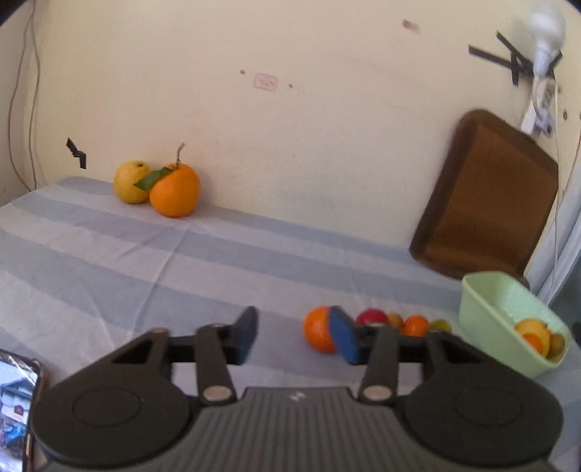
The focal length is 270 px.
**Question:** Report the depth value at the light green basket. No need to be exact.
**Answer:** 239 mm

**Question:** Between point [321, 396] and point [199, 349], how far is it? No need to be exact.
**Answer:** 44 mm

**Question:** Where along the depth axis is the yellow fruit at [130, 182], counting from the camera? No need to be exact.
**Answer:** 338 mm

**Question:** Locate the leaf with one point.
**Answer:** [152, 179]

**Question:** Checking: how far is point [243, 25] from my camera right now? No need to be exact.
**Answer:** 304 mm

